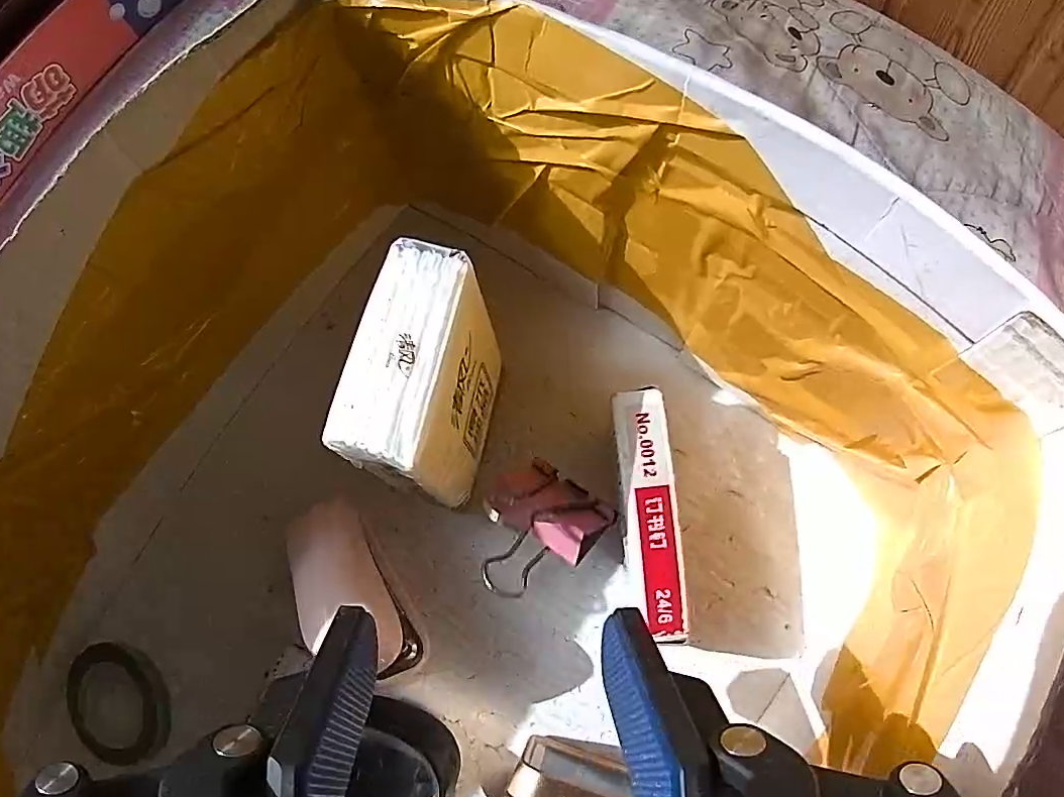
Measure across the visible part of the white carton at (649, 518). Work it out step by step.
True size: about 6.7 cm
Edge pixels: (637, 391), (661, 640)
Size in the image = sqrt((661 - 637)^2 + (640 - 391)^2) = 250 px
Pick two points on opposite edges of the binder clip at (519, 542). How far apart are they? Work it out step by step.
True size: about 4.3 cm
Edge pixels: (485, 581), (573, 481)
Size in the image = sqrt((573 - 485)^2 + (581 - 481)^2) = 133 px
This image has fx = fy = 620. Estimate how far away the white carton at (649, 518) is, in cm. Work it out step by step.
Depth = focal length * true size / size in the image = 620 * 6.7 / 250 = 16.6 cm
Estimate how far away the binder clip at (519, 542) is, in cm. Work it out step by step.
Depth = focal length * true size / size in the image = 620 * 4.3 / 133 = 20.0 cm
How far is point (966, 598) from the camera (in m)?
0.108
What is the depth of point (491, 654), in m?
0.192
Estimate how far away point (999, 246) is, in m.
0.203
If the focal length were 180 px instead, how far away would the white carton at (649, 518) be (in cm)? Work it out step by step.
Depth = focal length * true size / size in the image = 180 * 6.7 / 250 = 4.8 cm
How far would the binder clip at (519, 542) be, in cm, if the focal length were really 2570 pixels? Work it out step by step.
Depth = focal length * true size / size in the image = 2570 * 4.3 / 133 = 83.1 cm
